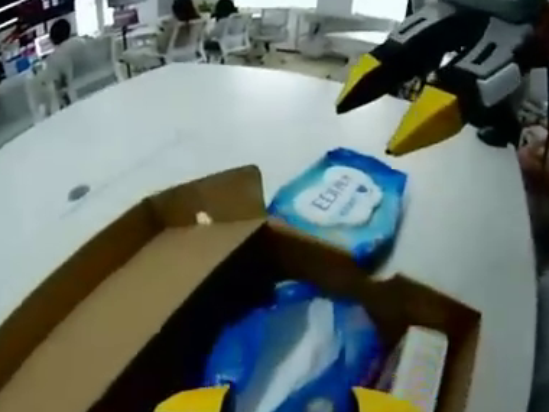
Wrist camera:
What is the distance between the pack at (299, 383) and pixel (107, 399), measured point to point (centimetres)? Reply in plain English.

roughly 10.7cm

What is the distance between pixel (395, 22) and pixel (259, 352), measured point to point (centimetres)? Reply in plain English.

roughly 461.6cm

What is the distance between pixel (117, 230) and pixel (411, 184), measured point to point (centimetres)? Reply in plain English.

roughly 37.6cm

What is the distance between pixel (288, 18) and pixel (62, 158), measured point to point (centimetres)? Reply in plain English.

roughly 426.8cm

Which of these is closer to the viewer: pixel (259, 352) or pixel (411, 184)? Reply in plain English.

Pixel (259, 352), by the look of it.

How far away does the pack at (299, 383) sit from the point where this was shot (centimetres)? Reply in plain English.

Around 15.2cm.

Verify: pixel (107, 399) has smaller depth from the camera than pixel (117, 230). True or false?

true

